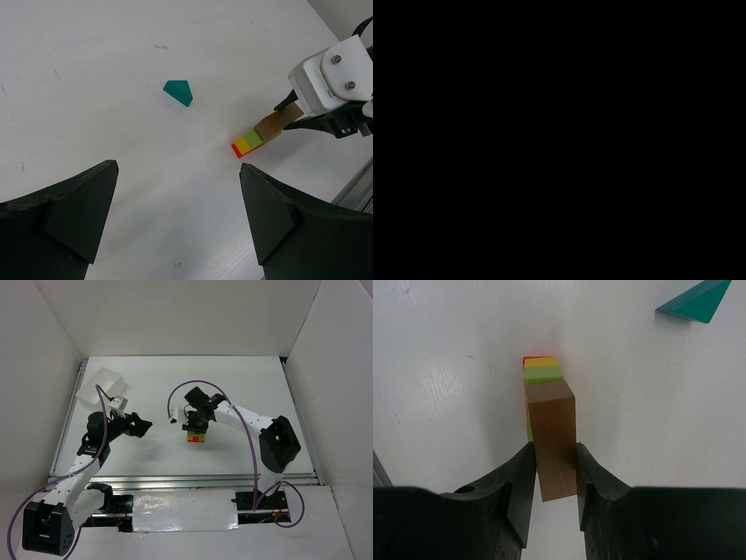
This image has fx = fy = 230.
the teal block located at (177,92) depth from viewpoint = 35 cm
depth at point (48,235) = 8 cm
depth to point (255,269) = 31 cm
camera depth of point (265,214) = 10 cm
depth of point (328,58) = 20 cm
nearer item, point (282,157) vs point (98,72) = point (98,72)
